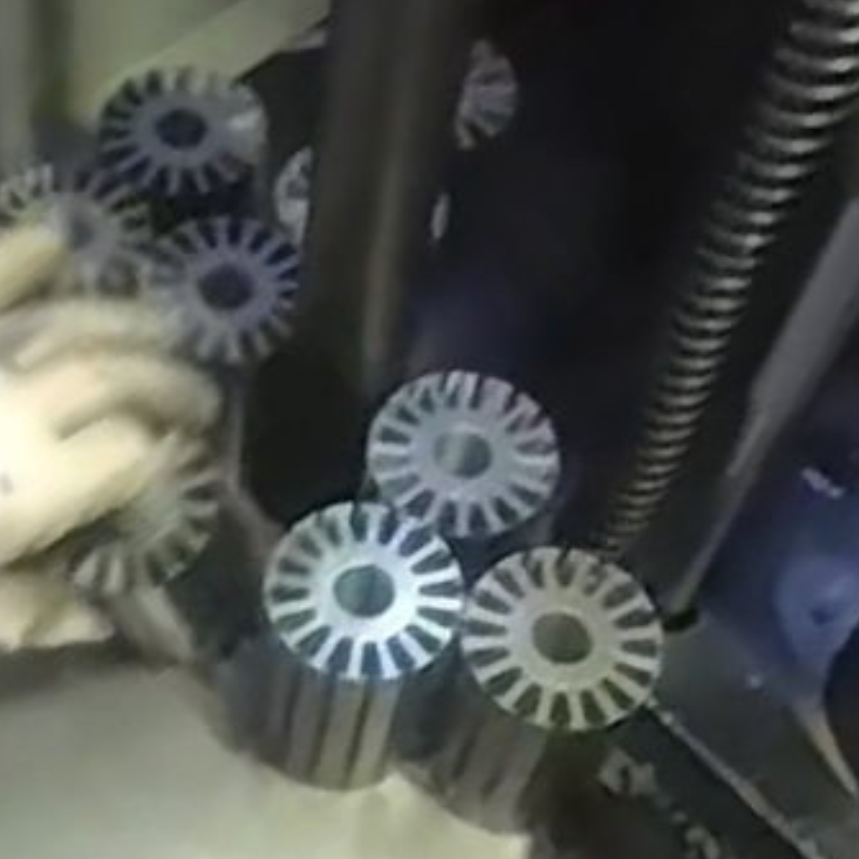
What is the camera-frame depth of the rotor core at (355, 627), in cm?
55.1
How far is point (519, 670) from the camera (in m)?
0.52
